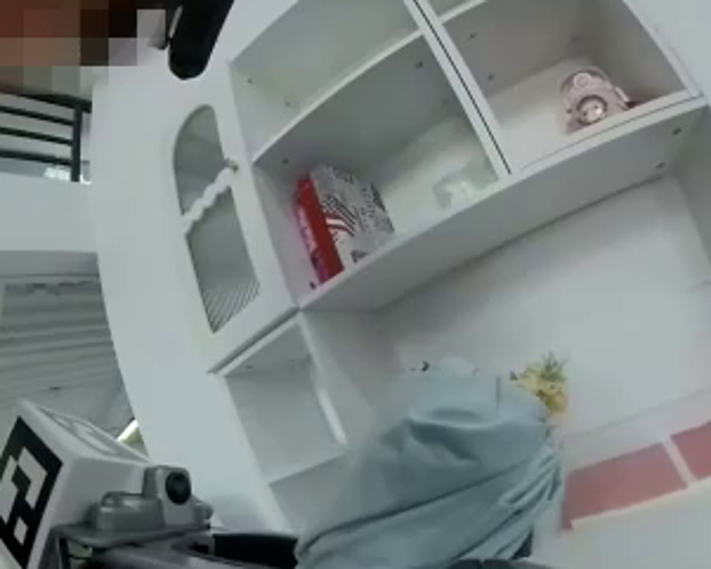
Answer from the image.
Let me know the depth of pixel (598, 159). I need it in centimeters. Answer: 41.8cm
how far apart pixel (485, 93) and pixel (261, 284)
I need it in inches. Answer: 22.6in
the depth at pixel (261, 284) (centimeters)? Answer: 66.9cm
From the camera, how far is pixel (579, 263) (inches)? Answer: 22.8in
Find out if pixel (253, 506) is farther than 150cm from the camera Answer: no
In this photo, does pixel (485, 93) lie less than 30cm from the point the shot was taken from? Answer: no
